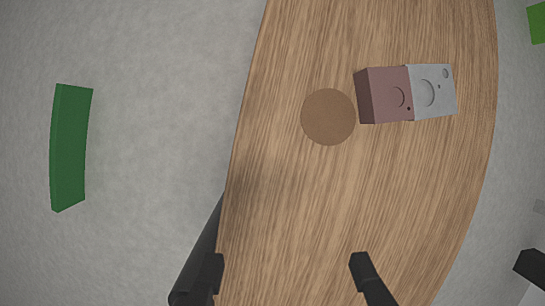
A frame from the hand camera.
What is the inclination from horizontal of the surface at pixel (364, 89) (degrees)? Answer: 90°
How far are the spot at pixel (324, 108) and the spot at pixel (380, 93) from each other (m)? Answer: 0.08 metres
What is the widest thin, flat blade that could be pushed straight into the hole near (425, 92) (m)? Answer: 0.04 metres
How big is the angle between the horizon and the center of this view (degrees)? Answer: 82°
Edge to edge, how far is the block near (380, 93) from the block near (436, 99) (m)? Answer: 0.01 metres
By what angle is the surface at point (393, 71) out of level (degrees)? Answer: 0°
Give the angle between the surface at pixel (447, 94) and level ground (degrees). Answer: 0°
